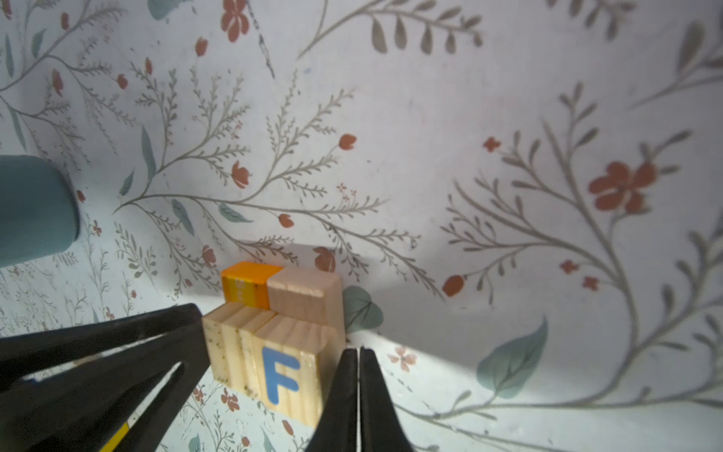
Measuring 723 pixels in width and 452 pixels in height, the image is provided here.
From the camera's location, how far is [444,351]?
3.76 inches

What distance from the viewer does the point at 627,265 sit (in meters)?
0.07

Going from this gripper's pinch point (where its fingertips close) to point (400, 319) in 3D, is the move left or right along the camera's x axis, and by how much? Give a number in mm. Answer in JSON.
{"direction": "right", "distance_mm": 17}

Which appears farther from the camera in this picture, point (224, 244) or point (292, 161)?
point (224, 244)

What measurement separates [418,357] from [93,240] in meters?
0.26

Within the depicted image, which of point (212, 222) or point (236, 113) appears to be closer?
point (236, 113)

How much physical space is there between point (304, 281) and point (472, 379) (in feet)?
0.24

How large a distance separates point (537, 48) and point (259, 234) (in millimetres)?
121

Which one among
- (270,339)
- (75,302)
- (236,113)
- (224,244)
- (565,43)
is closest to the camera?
(565,43)

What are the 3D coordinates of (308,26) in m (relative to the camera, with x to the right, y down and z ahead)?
(-0.018, -0.066, 0.091)

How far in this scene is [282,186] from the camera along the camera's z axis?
0.11 metres

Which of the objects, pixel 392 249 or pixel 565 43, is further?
pixel 392 249

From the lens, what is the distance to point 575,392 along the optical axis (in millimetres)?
80

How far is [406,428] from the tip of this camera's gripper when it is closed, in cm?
4.4

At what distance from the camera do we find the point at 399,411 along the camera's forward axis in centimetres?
11.0

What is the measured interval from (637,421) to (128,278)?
281 mm

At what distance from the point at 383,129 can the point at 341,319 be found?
0.07 metres

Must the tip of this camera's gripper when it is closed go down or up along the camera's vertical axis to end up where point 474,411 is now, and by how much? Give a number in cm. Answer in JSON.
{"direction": "down", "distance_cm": 1.7}

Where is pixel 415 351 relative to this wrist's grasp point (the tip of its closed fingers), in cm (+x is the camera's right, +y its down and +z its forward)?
(2.4, -0.1, 0.6)

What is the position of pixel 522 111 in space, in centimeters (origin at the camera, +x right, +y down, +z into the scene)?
(4.6, -2.9, 7.1)

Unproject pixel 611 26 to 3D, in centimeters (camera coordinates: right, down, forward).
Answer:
(6.0, -4.3, 6.0)

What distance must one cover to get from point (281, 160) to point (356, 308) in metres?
0.07

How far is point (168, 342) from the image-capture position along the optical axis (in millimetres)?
102

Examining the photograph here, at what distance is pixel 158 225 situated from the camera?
6.24 inches

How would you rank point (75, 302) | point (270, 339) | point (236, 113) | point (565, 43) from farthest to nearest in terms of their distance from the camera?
point (75, 302) → point (236, 113) → point (270, 339) → point (565, 43)

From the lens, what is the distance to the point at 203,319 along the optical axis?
109 mm

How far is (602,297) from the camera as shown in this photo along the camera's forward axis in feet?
0.23
